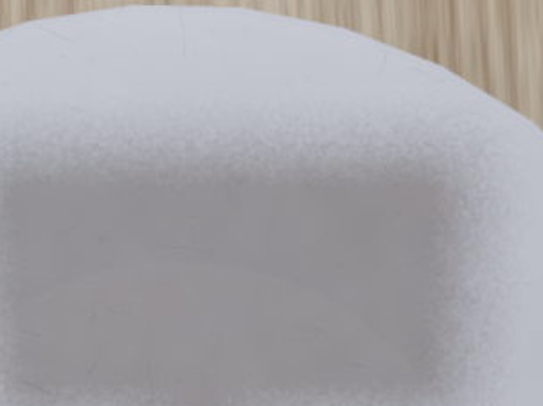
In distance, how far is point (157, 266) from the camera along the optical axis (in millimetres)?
163

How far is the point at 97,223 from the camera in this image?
159 millimetres

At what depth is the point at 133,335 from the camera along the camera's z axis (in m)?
0.163

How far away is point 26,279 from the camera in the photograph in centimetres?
16.0

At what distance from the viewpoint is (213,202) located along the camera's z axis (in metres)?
0.160

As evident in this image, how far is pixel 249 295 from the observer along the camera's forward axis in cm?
16.5

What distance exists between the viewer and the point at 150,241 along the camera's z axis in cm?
16.2
